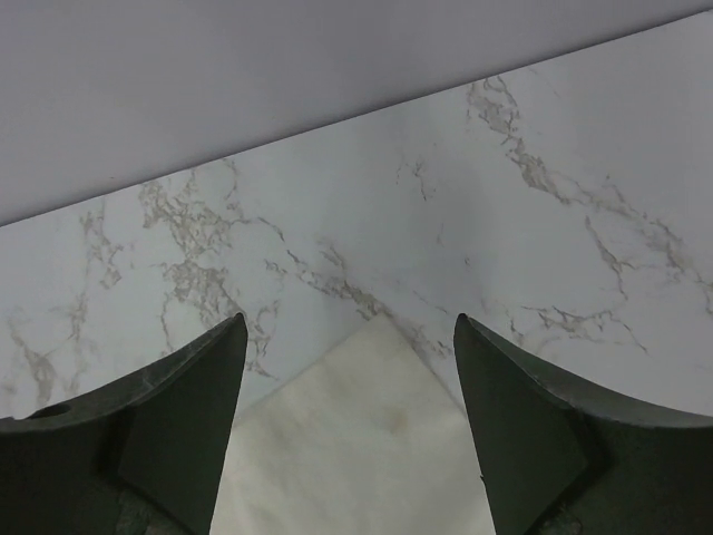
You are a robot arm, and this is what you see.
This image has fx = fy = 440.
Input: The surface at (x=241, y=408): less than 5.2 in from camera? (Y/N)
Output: N.
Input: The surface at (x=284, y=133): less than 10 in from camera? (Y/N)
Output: Y.
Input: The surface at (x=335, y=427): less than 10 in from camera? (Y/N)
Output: Y.
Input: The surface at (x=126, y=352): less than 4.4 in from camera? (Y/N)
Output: N.
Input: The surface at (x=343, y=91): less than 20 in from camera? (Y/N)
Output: Y.
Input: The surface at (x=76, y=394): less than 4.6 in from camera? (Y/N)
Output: N.
